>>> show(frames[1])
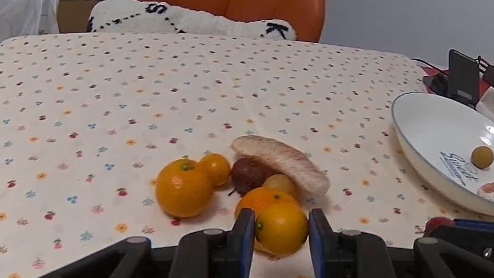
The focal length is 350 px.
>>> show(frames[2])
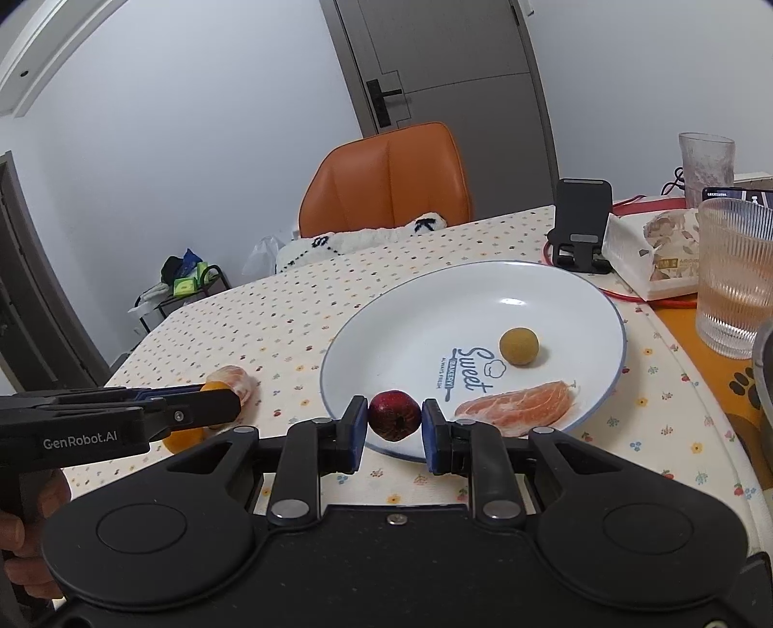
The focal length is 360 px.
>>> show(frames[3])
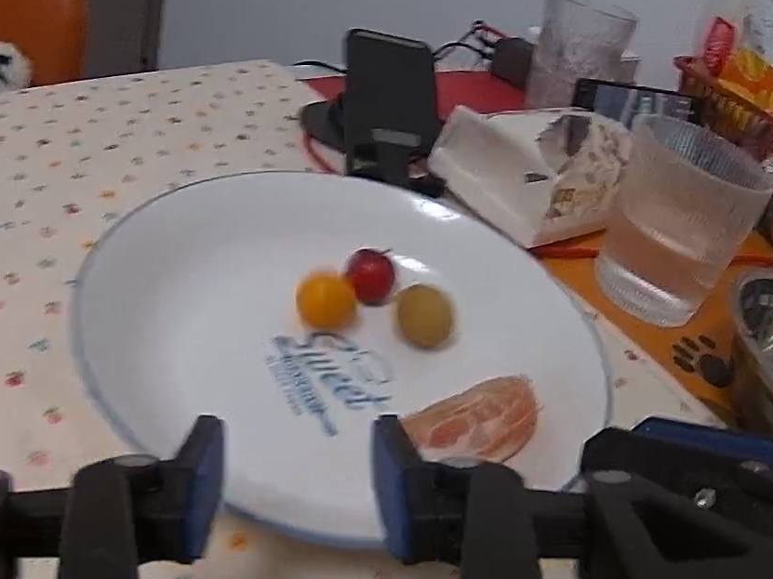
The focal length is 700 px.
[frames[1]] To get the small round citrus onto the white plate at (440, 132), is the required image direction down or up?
up

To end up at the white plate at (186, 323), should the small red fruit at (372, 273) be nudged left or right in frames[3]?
left

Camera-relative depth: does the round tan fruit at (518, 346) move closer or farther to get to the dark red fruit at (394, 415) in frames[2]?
closer

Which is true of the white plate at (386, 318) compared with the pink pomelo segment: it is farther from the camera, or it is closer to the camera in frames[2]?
farther

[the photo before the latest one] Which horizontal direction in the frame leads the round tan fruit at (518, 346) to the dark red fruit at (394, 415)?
left

